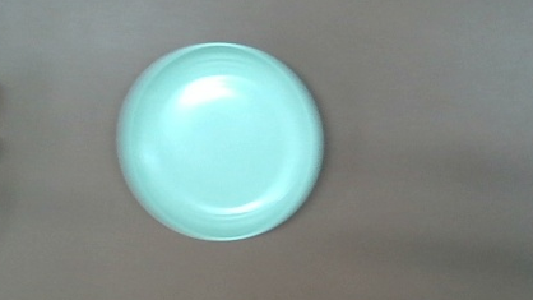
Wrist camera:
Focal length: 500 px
**Question:** the depth at the mint-green plate?
**Answer:** 51.9 cm.

**Question:** Planning a pinch grasp: is the mint-green plate narrower than the 10 cm finger gap? True or false?
**Answer:** False.

